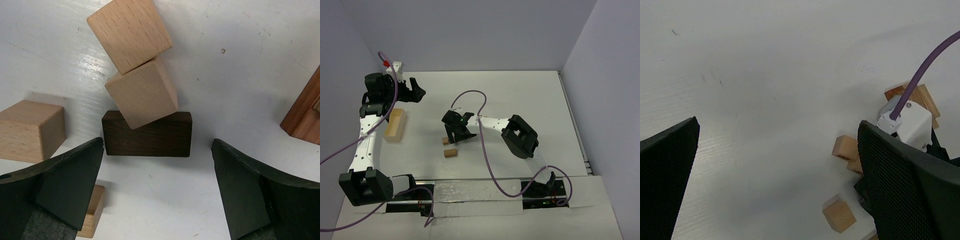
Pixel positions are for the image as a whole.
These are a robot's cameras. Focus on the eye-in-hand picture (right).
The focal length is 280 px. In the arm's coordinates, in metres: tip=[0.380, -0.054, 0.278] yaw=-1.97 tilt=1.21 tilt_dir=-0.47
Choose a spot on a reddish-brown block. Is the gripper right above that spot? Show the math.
Reddish-brown block: at (918, 96)
Where the gripper would land: (748, 161)
Gap right in the image ~ 0.274 m
Gap up in the image ~ 0.109 m
Image right, in the arm's axes = (cos(yaw), sin(yaw)) = (cos(-1.97), sin(-1.97)) = (-0.389, -0.921)
Image up, in the arm's axes = (-sin(yaw), cos(yaw)) = (0.921, -0.389)
Move = gap right * image right + gap up * image up = 0.274 * (-0.389, -0.921) + 0.109 * (0.921, -0.389) = (-0.006, -0.295) m
New position = tip + move = (0.380, -0.054) + (-0.006, -0.295) = (0.374, -0.349) m
Distance to move = sqrt((-0.006)**2 + (-0.295)**2) = 0.295 m
Lined up (within 0.02 m)? 0.295 >= 0.02, so no
